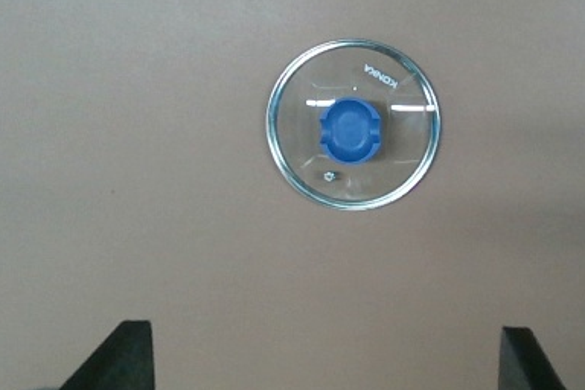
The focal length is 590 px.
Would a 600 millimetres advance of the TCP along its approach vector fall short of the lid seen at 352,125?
no
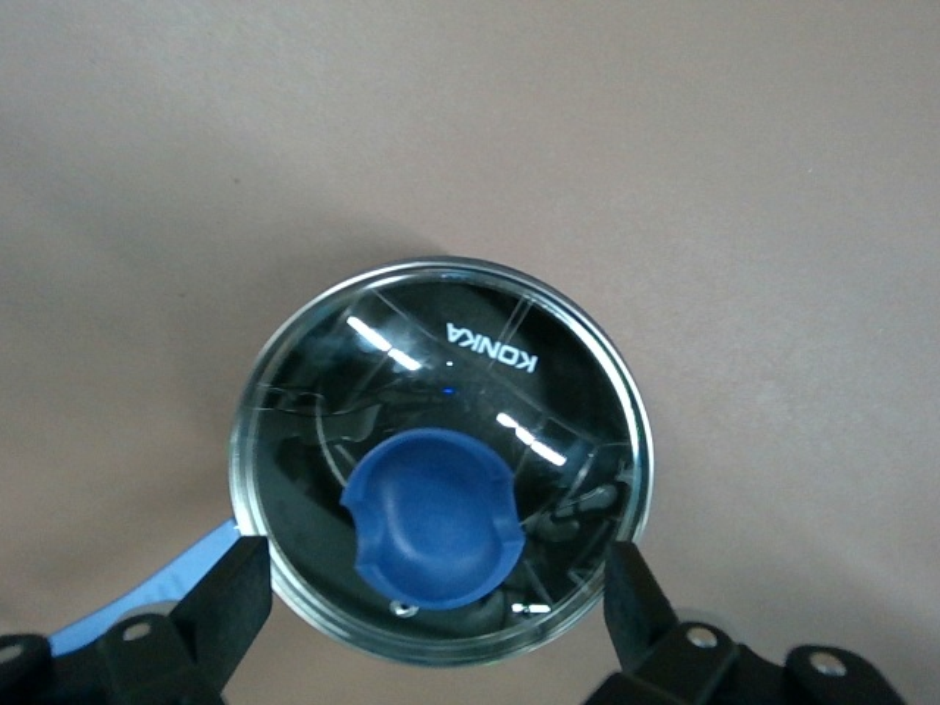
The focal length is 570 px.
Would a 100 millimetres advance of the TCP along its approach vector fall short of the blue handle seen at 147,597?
no
